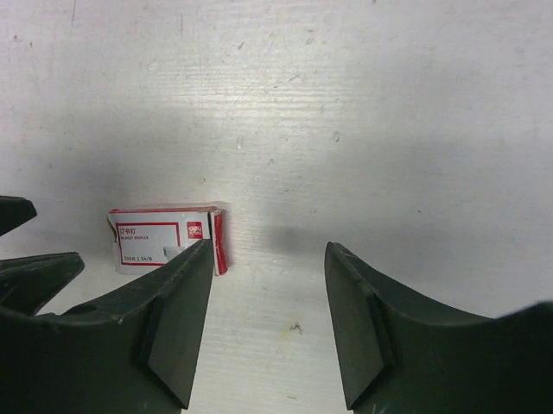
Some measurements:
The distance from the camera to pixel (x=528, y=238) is 6.6 in.
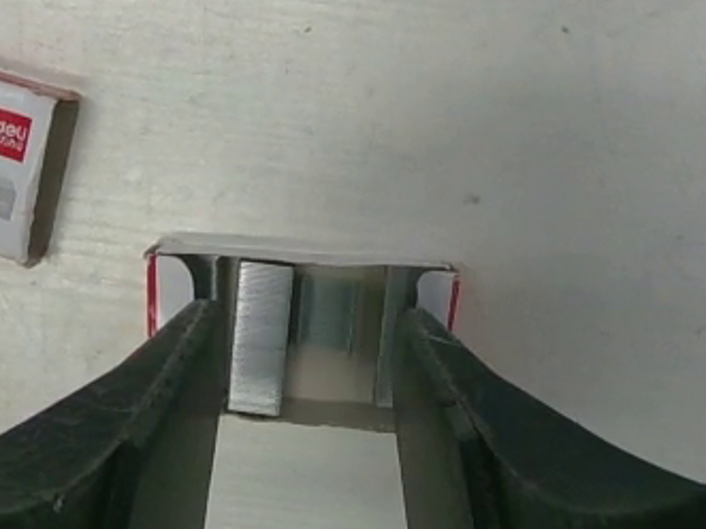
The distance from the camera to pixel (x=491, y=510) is 2.8 in.
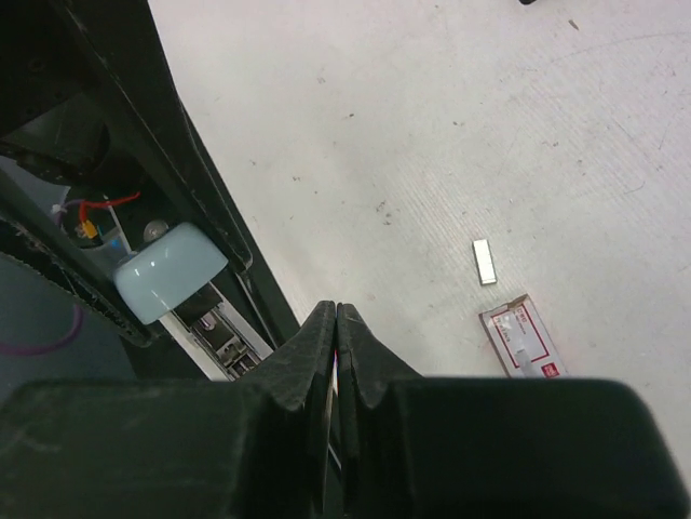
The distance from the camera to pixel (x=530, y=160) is 13.9 in.
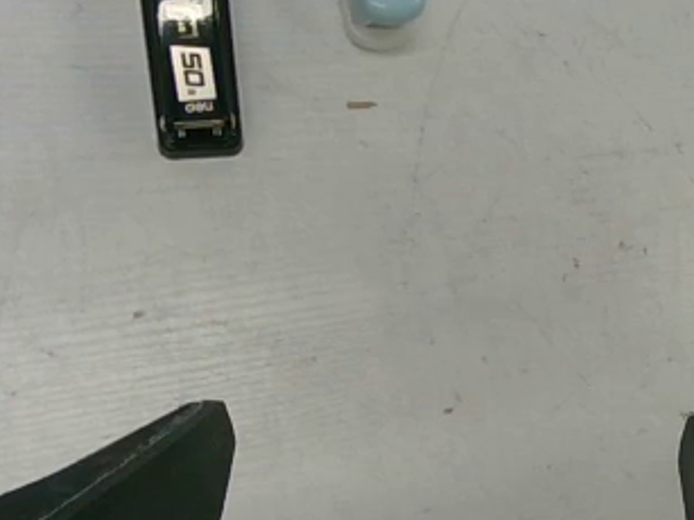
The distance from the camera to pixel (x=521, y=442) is 14.0 in.
